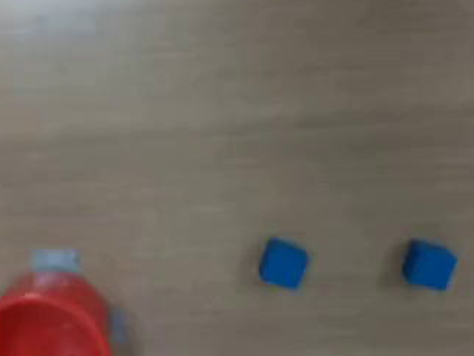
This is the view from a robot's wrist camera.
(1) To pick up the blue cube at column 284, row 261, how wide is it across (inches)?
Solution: roughly 1.2 inches
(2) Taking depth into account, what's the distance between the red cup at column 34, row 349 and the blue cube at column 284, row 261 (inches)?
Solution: roughly 7.4 inches
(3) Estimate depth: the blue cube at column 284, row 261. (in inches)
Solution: roughly 23.4 inches
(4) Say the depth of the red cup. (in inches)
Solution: roughly 24.9 inches
